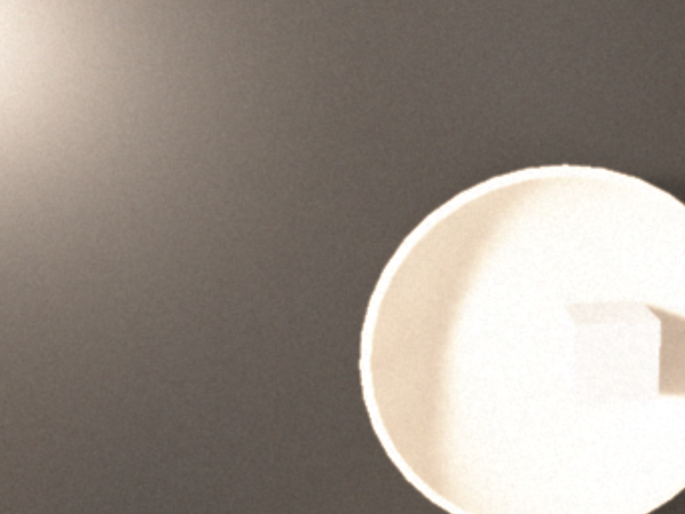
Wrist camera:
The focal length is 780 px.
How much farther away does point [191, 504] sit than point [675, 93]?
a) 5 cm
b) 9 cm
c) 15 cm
a
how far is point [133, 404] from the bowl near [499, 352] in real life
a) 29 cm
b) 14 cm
b
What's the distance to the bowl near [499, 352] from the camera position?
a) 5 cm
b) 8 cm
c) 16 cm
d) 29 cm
d
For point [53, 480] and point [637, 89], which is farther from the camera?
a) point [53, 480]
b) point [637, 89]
a
